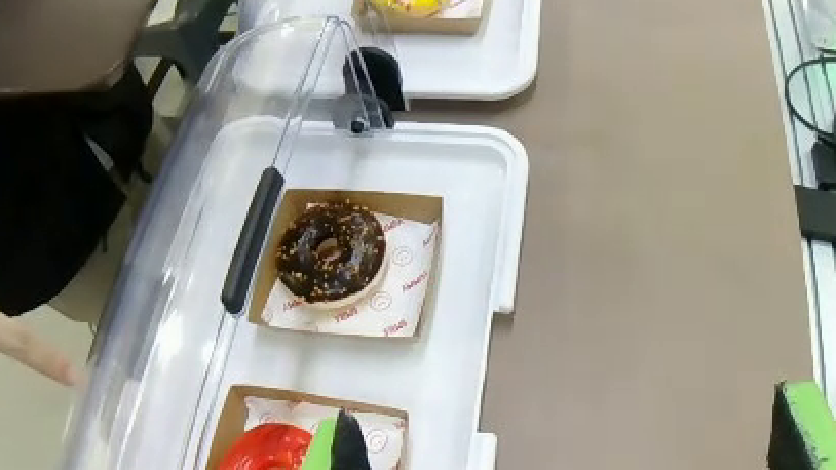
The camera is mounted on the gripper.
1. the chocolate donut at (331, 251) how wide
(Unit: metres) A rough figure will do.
0.09
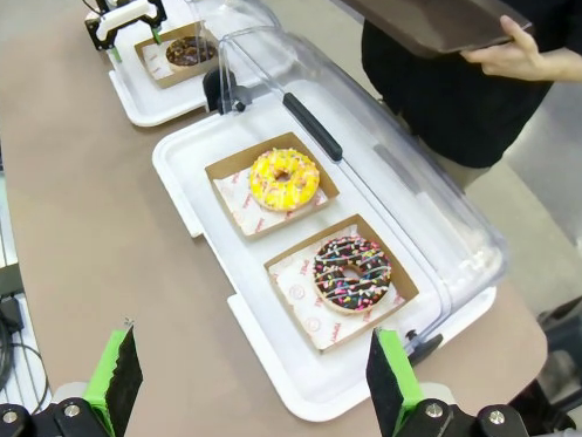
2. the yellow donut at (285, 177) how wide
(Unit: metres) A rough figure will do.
0.09
